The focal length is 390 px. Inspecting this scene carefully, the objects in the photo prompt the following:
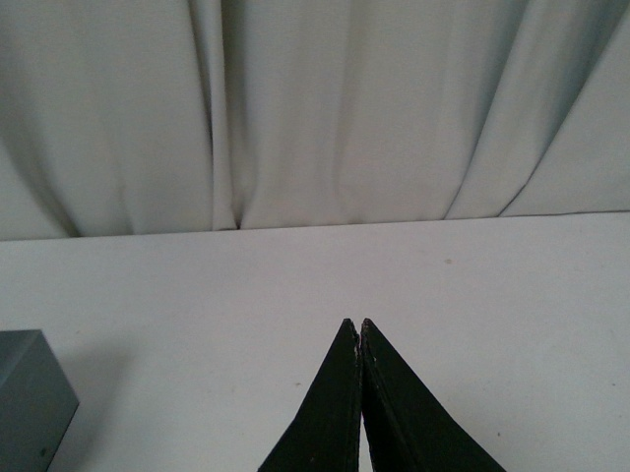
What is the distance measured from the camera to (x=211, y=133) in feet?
1.41

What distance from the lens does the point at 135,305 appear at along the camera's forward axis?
40.3 centimetres

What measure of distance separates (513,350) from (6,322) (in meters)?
0.48

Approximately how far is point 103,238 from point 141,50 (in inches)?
10.07

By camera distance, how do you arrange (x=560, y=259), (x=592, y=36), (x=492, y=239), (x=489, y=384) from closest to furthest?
(x=489, y=384)
(x=592, y=36)
(x=560, y=259)
(x=492, y=239)

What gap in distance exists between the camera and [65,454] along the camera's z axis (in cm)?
27.1

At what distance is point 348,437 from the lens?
0.06 meters

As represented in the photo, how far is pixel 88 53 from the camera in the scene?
1.229 ft

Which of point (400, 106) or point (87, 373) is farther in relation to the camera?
point (400, 106)

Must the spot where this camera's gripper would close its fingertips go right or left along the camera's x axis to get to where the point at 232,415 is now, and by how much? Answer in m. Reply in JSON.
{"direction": "left", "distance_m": 0.071}

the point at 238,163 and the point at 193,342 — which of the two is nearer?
the point at 193,342

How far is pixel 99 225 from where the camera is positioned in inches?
20.18

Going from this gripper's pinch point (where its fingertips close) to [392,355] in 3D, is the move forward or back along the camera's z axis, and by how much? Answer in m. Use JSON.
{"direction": "back", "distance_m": 0.018}

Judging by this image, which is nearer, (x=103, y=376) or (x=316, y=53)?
(x=103, y=376)

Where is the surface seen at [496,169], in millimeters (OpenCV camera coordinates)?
(222, -87, 479)

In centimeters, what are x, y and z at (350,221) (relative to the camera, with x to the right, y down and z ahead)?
(4.9, -2.6, 53.9)

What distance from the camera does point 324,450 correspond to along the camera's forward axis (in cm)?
5.9

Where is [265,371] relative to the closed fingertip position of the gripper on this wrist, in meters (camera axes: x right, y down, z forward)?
(-0.050, 0.089, 0.232)

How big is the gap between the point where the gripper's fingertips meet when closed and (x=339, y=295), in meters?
0.32

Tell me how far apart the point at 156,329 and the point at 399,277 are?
26.0 cm

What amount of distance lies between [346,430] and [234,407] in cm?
26.8

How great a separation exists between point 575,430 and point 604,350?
10.4 centimetres

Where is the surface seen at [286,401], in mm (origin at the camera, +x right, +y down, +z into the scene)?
(-22, 127, 307)

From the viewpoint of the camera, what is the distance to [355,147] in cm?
45.5

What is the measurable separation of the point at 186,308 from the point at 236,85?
235 millimetres

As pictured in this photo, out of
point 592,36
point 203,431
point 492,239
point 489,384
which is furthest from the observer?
point 492,239

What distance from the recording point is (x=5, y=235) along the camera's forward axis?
19.63 inches
